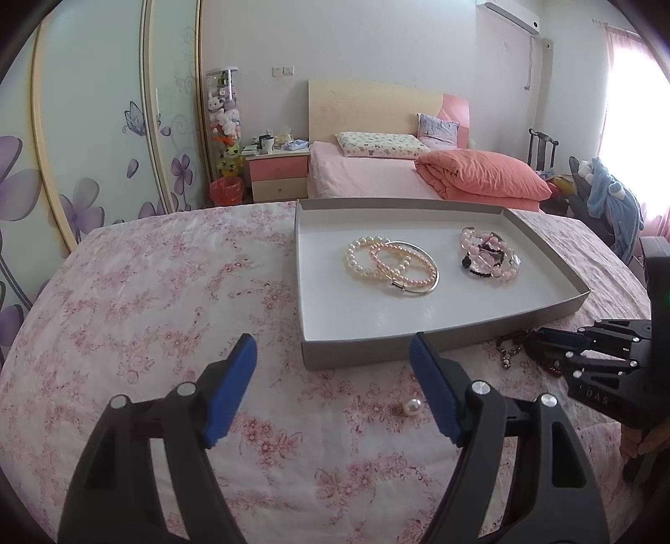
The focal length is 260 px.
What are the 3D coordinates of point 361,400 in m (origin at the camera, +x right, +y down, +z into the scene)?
(0.018, 0.084, 0.154)

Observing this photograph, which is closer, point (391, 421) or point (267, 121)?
point (391, 421)

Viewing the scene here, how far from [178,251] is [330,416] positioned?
0.260m

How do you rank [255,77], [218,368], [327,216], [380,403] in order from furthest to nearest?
[255,77], [327,216], [380,403], [218,368]

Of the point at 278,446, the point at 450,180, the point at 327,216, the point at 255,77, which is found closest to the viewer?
the point at 278,446

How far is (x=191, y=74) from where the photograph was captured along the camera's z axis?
1.270 meters

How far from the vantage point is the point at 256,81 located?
1.560 meters

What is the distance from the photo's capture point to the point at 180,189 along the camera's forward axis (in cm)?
140.7

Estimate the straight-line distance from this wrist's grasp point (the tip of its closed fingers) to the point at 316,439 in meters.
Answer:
0.067

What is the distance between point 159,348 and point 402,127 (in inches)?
90.31

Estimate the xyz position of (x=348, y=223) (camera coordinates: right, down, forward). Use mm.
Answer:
(17, -62, 317)

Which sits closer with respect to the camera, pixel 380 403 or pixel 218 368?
pixel 218 368

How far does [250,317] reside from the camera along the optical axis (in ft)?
0.676

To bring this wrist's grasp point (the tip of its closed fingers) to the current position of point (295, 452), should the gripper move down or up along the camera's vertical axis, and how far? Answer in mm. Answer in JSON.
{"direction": "down", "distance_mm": 72}

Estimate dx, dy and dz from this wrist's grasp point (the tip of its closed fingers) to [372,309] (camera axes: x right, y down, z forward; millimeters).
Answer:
(32, -4, 86)

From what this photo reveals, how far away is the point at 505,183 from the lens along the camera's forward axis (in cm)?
102.0

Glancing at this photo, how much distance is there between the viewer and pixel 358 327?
0.660 ft

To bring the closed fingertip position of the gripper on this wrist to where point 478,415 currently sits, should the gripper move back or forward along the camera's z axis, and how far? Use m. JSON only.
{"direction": "back", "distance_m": 0.072}

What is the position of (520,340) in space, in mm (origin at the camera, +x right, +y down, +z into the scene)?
(170, 61, 184)

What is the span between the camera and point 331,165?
1.476 meters

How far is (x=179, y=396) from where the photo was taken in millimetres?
64

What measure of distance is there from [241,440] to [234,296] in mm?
131

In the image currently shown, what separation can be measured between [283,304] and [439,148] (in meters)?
2.078

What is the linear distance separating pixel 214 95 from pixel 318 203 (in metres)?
1.877

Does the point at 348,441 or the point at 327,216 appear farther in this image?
the point at 327,216

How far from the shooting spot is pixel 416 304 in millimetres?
221

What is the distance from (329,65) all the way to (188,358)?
7.308 ft
